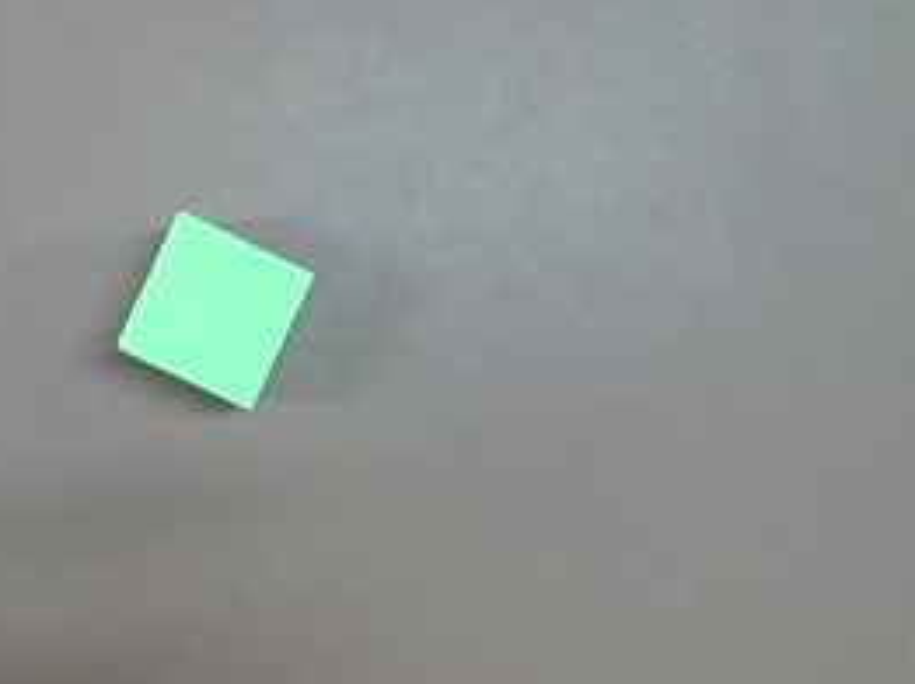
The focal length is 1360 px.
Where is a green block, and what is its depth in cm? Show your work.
Location: (218, 312)
Endpoints: (143, 278), (285, 345)
Size in the image = sqrt((285 - 143)^2 + (345 - 278)^2) = 157 px
True size ≈ 6.3 cm
Depth = focal length * true size / size in the image = 1360 * 6.3 / 157 = 54.6 cm
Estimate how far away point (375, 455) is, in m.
0.605
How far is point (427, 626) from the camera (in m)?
0.614
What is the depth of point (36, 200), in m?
0.591
